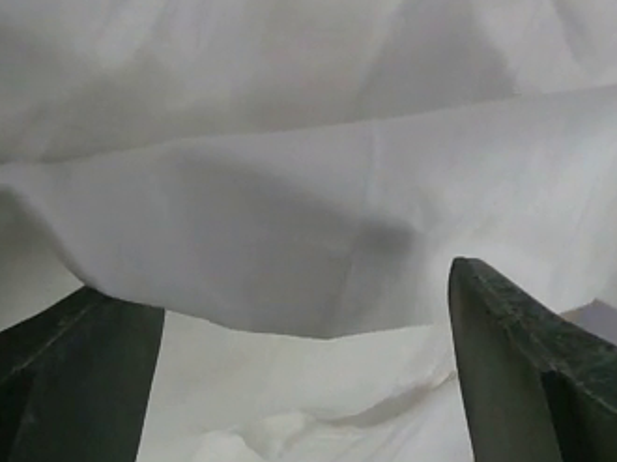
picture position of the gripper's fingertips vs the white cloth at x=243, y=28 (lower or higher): Lower.
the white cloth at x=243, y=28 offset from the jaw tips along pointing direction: 51 millimetres.
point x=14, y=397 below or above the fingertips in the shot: Below.
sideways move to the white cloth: Left by 14 millimetres.
